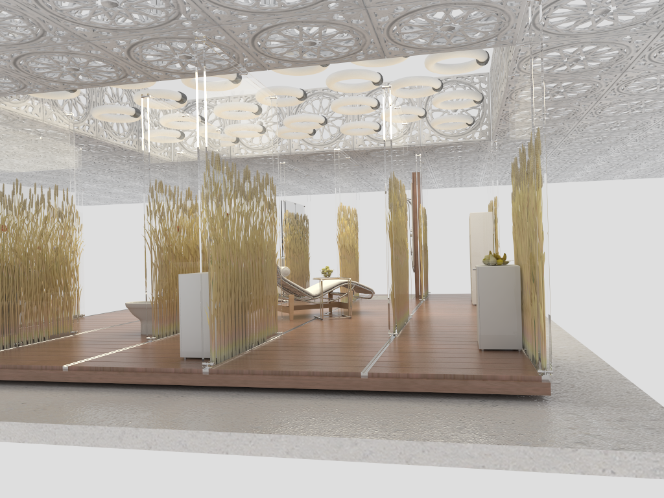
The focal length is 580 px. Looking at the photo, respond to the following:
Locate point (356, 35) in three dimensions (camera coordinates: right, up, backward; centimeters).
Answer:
(22, 188, -509)

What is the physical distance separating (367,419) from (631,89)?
18.8 ft

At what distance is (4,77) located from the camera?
5985mm

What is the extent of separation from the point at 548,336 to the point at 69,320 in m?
5.24

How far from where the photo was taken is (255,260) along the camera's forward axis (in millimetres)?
5473

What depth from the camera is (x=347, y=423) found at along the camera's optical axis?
3.51 meters

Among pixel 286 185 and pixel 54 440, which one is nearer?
pixel 54 440

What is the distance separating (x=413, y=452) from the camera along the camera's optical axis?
314cm

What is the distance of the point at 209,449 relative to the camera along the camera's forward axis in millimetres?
3411

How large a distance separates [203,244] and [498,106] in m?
5.40

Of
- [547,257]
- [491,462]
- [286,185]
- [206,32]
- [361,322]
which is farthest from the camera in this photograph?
[286,185]

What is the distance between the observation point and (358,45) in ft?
17.4

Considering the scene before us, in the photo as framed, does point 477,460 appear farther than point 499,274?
No

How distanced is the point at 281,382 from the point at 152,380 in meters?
1.06

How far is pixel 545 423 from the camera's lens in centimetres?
341

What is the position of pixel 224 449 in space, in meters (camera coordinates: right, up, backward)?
(-0.63, -1.18, -3.39)

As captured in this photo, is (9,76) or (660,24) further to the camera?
(9,76)

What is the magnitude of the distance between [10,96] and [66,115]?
843 mm

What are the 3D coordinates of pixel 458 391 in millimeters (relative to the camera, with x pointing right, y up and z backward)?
(877, -994, -3997)

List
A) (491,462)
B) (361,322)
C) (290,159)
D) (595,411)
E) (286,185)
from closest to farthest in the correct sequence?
(491,462) → (595,411) → (361,322) → (286,185) → (290,159)

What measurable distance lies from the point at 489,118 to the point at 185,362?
7446mm

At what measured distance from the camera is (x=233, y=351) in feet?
16.1

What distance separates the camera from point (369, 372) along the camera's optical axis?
4185 mm
